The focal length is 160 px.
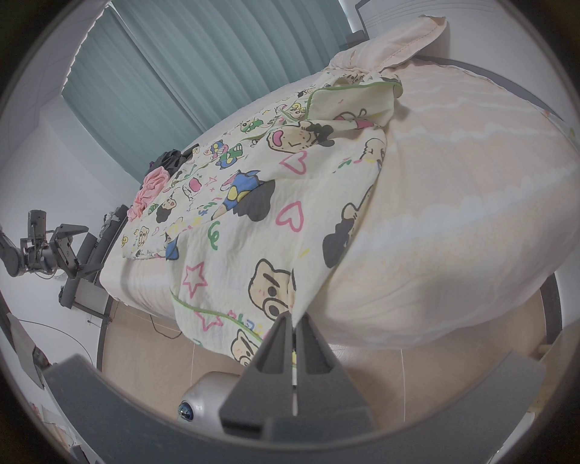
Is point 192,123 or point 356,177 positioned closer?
point 356,177

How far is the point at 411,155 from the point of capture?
8.8 cm

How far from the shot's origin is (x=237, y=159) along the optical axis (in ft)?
0.708

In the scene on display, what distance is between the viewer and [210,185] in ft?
0.680

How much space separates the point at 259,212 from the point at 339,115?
0.107m

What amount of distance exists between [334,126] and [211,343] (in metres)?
0.207

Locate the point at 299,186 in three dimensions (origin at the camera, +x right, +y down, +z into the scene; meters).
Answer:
(0.007, -0.032, 0.106)

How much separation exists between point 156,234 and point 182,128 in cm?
189.9

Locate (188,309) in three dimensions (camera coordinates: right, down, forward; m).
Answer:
(-0.081, 0.062, 0.104)

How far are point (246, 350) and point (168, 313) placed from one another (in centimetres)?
16.9

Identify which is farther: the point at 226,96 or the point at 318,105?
the point at 226,96

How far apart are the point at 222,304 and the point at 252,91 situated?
175.9 centimetres

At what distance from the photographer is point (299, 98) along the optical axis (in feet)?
0.912

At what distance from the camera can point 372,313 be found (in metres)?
0.070

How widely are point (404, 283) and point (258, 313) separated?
8.6cm

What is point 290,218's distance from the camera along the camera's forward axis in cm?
10.1

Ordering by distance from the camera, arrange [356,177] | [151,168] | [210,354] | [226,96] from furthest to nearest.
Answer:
1. [226,96]
2. [151,168]
3. [210,354]
4. [356,177]

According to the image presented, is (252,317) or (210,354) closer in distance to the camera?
(252,317)

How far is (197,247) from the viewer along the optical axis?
0.377 feet

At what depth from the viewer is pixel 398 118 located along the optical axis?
0.113 m

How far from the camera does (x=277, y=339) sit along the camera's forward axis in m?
0.057

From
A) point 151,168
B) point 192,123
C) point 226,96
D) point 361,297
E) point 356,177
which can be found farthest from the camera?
point 192,123

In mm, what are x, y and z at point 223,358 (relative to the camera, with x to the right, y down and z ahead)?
(-249, 478, 465)
